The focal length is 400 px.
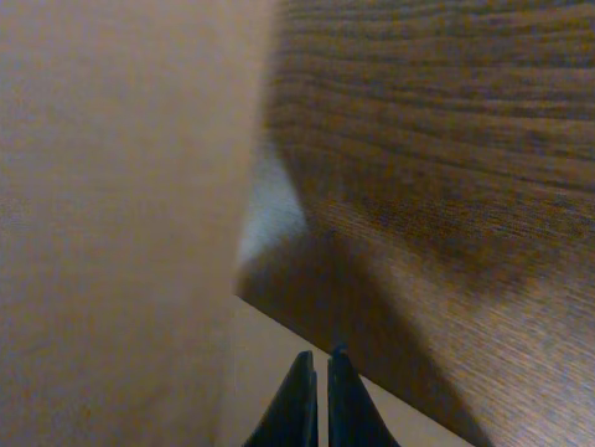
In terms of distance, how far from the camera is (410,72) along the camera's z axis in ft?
0.353

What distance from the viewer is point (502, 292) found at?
10.0 centimetres

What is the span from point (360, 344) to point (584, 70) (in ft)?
0.376

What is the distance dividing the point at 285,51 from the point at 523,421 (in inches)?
5.60

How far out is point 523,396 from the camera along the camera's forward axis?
0.101m

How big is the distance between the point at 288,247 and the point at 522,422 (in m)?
0.110

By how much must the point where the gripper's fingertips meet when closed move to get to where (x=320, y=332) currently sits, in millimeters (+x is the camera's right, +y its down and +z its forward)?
(4, 13, 81)

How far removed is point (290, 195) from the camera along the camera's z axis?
170mm

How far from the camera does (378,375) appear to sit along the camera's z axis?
14.8cm

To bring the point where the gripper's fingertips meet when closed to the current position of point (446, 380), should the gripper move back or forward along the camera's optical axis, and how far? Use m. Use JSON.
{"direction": "forward", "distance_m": 0.027}

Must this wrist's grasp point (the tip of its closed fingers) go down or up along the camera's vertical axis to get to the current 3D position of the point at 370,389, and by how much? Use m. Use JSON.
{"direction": "down", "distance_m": 0.029}

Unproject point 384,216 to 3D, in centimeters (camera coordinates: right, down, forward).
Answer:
(2.8, -0.2, 12.8)

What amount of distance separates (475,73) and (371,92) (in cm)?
3.5

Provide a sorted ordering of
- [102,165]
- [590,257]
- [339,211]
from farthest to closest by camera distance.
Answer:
[102,165] → [339,211] → [590,257]

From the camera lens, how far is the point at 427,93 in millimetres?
105

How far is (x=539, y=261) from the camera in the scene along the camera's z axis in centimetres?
8.9

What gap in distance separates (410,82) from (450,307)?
0.065m

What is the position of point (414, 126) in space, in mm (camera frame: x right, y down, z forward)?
(33, -27, 110)

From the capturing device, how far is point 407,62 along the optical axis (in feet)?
0.353

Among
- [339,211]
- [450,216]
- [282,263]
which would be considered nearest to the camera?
[450,216]

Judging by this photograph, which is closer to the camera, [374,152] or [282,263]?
[374,152]

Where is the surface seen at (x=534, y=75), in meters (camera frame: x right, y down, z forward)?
(0.050, -0.031, 0.081)

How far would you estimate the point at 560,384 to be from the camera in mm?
92

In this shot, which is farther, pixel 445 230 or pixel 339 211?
pixel 339 211

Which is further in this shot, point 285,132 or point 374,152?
point 285,132

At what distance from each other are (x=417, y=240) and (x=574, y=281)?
0.043 m

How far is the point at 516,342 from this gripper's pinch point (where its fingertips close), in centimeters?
5.0
